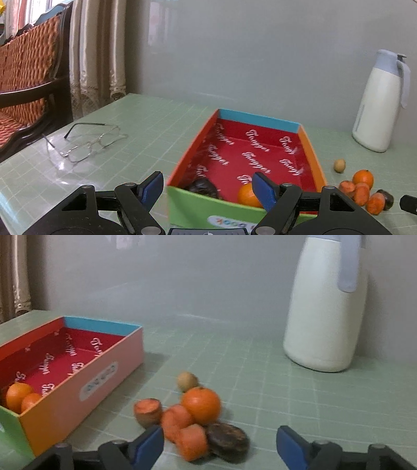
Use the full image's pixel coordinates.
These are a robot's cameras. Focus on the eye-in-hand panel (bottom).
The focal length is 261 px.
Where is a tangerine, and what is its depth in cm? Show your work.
Position in the image: (202, 404)
Opposite edges: (189, 414), (217, 394)
Apparent size = √((217 - 189)² + (414 - 394)²) = 34 px
Physical size ≈ 3.5 cm
Distance = focal length · physical size / apparent size = 261 · 3.5 / 34 = 26.9 cm
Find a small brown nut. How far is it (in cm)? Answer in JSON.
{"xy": [187, 381], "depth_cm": 32.3}
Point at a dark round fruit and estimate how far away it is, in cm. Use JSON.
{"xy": [228, 441], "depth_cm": 22.4}
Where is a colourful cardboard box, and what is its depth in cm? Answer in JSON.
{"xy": [102, 372], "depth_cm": 28.6}
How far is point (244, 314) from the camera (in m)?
0.55
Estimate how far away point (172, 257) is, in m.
0.53
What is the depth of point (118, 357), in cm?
31.7
